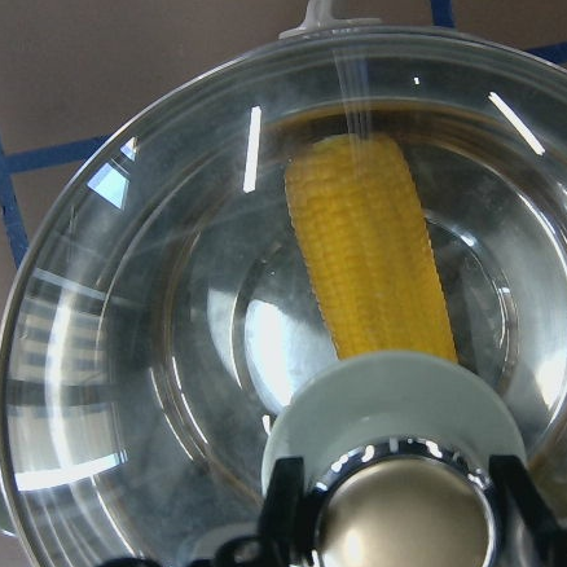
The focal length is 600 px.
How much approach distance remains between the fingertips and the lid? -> 0.080 m
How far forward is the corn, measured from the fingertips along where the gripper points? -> 0.070 m
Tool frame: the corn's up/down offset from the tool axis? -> Up: 0.074 m
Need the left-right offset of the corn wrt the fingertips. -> Left: 0.011 m
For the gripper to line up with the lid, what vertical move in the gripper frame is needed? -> Up: 0.027 m
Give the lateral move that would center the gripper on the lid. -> Left: 0.086 m
